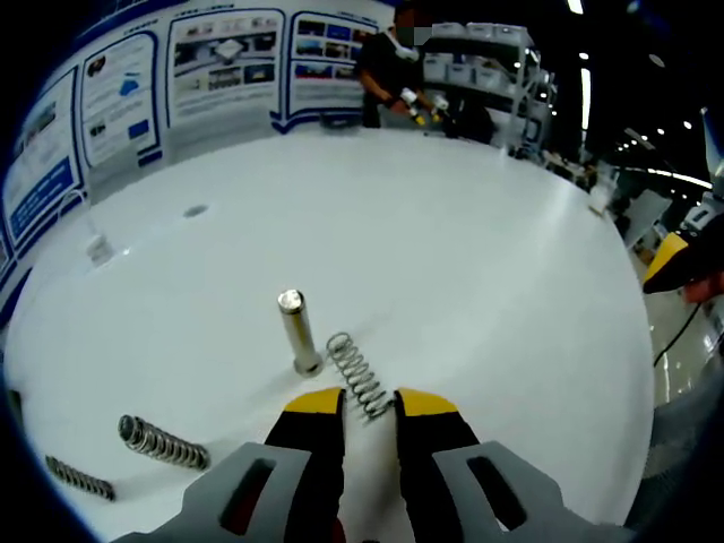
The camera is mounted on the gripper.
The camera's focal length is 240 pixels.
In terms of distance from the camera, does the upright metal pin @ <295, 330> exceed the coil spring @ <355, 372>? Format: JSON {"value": false}
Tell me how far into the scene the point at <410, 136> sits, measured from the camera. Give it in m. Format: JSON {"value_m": 0.894}
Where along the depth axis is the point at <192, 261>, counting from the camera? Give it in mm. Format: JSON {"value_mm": 193}
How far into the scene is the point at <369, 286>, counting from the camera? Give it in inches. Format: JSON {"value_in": 7.3}
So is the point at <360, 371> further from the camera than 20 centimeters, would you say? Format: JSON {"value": false}
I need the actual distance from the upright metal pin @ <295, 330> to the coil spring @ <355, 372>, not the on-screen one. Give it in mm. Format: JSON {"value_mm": 50}
